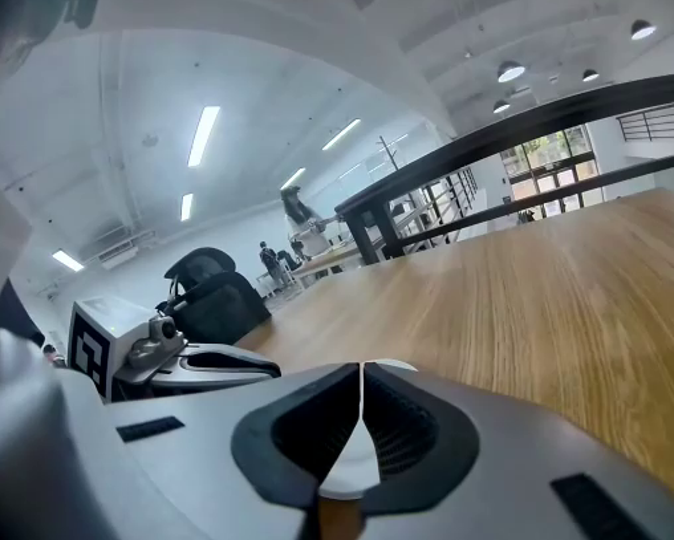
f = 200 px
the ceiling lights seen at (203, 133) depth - 2.118 metres.
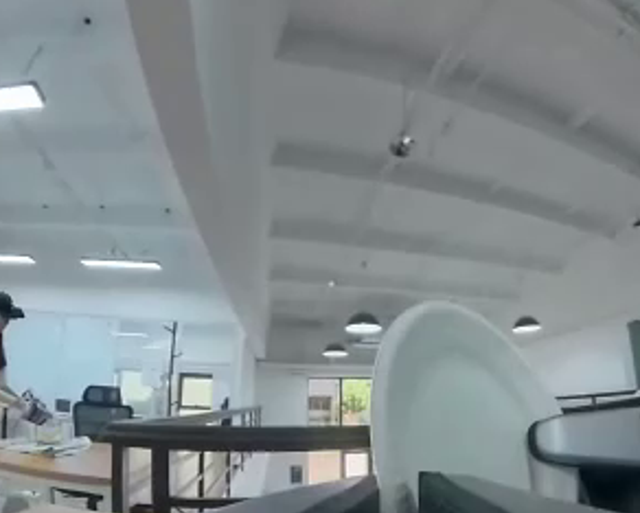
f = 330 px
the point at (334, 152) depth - 3.947 metres.
